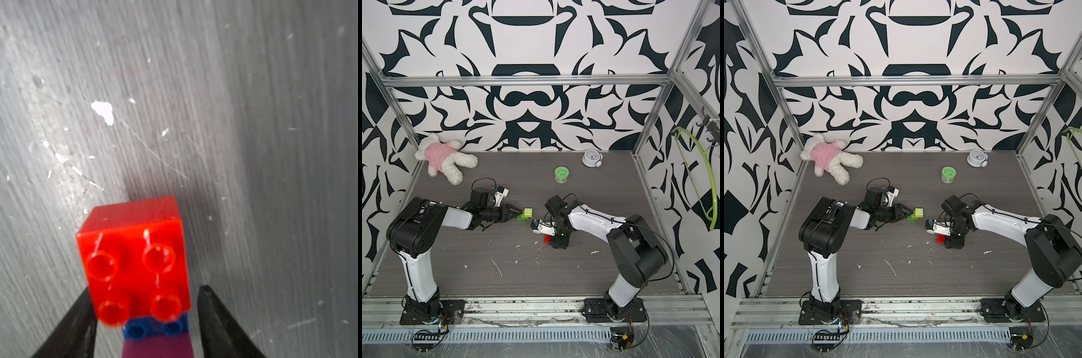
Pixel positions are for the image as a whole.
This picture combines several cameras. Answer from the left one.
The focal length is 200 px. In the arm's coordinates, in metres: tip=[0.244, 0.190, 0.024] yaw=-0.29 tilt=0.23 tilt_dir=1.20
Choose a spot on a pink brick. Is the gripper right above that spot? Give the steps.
Pink brick: pixel (156, 347)
Going straight down, the gripper lands at: (156, 275)
Gap right in the image ≈ 0.000 m
Gap up in the image ≈ -0.010 m
Image right, in the arm's axes = (cos(yaw), sin(yaw)) = (cos(-0.29), sin(-0.29)) = (0.958, -0.286)
Image up, in the arm's axes = (-sin(yaw), cos(yaw)) = (0.286, 0.958)
Move = gap right × image right + gap up × image up = 0.000 × (0.958, -0.286) + (-0.010) × (0.286, 0.958) = (-0.003, -0.010) m
Target = tip + move = (0.244, 0.190) + (-0.003, -0.010) = (0.241, 0.180) m
Distance to move = √((-0.003)² + (-0.010)²) = 0.010 m
Lined up (within 0.02 m)? 0.010 < 0.02, so yes
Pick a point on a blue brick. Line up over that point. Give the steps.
Blue brick: pixel (152, 328)
Going straight down, the gripper lands at: (156, 275)
Gap right in the image ≈ -0.002 m
Gap up in the image ≈ -0.007 m
Image right, in the arm's axes = (cos(yaw), sin(yaw)) = (cos(-0.29), sin(-0.29)) = (0.958, -0.286)
Image up, in the arm's axes = (-sin(yaw), cos(yaw)) = (0.286, 0.958)
Move = gap right × image right + gap up × image up = -0.002 × (0.958, -0.286) + (-0.007) × (0.286, 0.958) = (-0.004, -0.006) m
Target = tip + move = (0.244, 0.190) + (-0.004, -0.006) = (0.240, 0.184) m
Distance to move = √((-0.004)² + (-0.006)²) = 0.007 m
Already lined up (within 0.02 m)? 0.007 < 0.02, so yes
